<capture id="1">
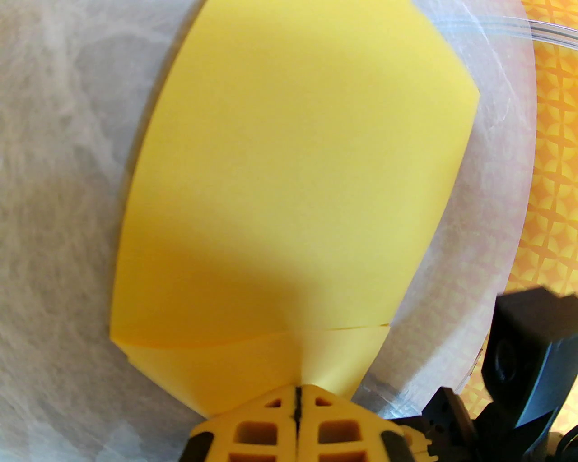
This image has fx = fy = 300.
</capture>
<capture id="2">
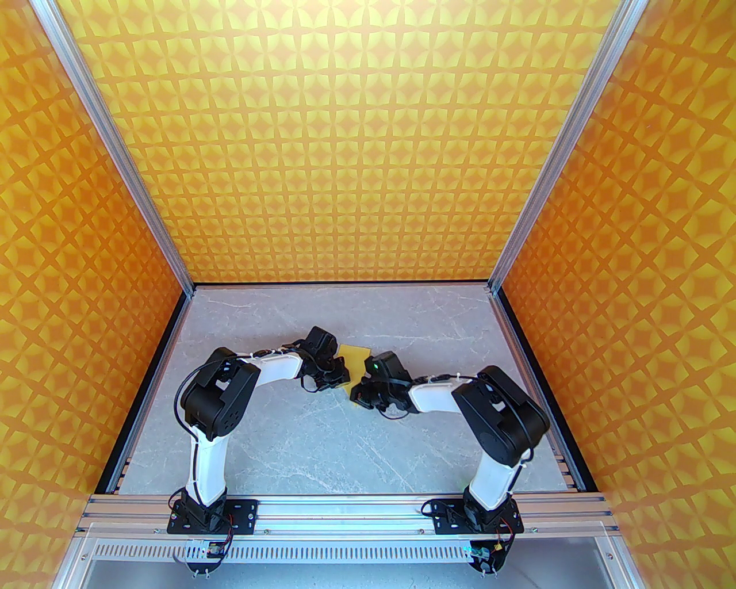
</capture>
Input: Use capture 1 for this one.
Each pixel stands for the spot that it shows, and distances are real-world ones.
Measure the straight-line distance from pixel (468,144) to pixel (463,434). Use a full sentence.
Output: Taking depth into account, pixel (468,144) and pixel (463,434) are 14.6 cm apart.
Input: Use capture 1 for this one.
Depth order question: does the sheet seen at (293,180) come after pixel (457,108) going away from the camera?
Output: no
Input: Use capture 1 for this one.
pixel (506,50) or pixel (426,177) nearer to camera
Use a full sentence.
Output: Out of pixel (506,50) and pixel (426,177), closest to the camera is pixel (426,177).
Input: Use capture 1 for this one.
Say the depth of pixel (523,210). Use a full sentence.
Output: The range from the camera to pixel (523,210) is 35.6 cm.
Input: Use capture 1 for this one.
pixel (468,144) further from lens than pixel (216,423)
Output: yes
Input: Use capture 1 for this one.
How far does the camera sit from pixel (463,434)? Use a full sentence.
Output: Pixel (463,434) lies at roughly 10.5 cm from the camera.
